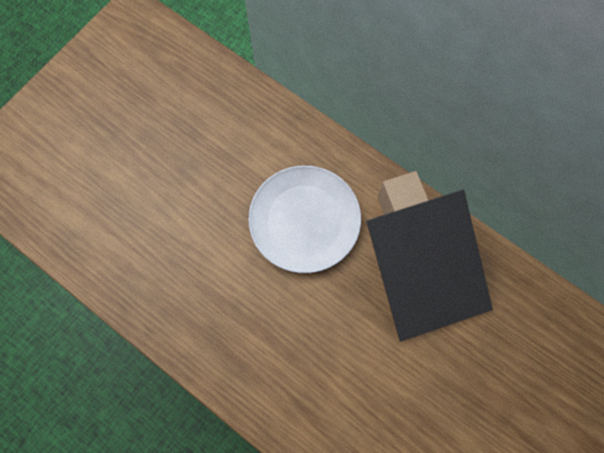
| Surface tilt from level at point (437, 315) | 27 deg |
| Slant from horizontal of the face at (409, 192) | 0 deg |
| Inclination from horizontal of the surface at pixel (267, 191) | 27 deg |
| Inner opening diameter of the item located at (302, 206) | 7.6 in |
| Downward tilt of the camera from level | 73 deg |
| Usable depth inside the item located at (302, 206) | 0.6 in |
